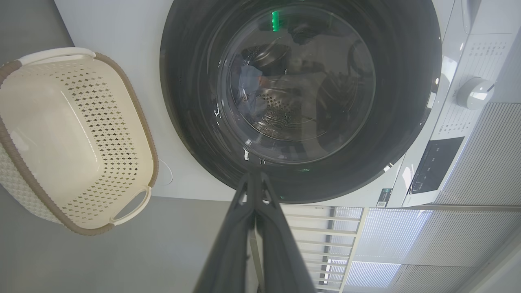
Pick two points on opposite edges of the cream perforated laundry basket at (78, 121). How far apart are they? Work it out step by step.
Actual size ~ 28.4 cm
Edges: (78, 48), (78, 233)
Size in the image = 233 - 48 = 185 px
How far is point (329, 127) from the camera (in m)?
0.405
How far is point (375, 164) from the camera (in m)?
0.374
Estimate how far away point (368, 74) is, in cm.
34.2
